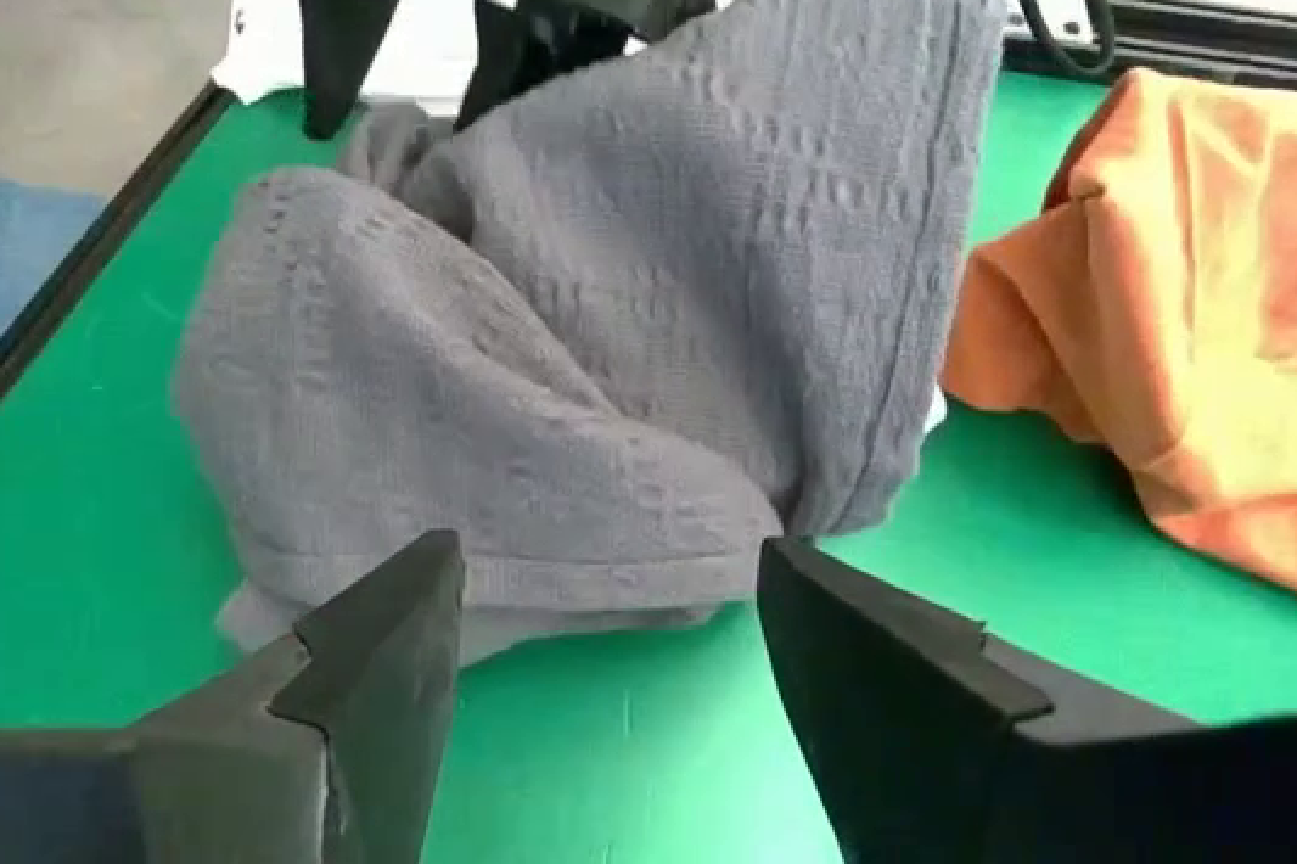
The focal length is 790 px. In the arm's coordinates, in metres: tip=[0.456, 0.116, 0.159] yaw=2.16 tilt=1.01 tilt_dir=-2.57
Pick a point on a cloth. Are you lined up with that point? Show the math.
Cloth: at (1132, 307)
Where the gripper would land if lowered vertically: (564, 808)
Offset right in the image: about 0.177 m
Offset up in the image: about 0.126 m
Image right, in the arm's axes = (cos(yaw), sin(yaw)) = (cos(2.16), sin(2.16)) = (-0.556, 0.831)
Image up, in the arm's axes = (-sin(yaw), cos(yaw)) = (-0.831, -0.556)
Move = offset right * image right + offset up * image up = 0.177 * (-0.556, 0.831) + 0.126 * (-0.831, -0.556) = (-0.203, 0.077) m
New position = tip + move = (0.456, 0.116) + (-0.203, 0.077) = (0.253, 0.193) m
Length of the move = sqrt((-0.203)^2 + 0.077^2) = 0.217 m
Lined up (within 0.02 m)? 0.217 >= 0.02, so no
